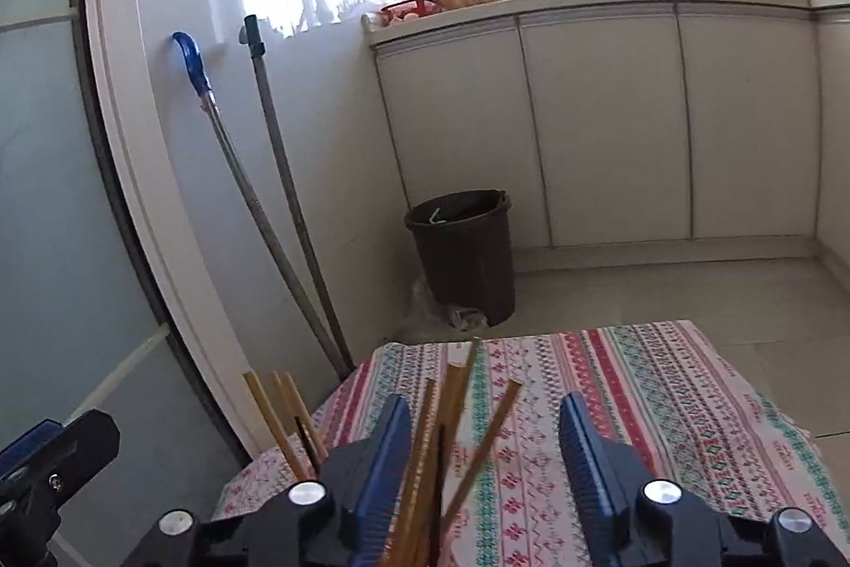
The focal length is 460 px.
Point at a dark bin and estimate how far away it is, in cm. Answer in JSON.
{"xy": [463, 230], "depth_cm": 99.7}
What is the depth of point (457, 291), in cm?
108.1
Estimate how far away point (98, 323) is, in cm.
31.8
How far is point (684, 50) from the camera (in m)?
0.929
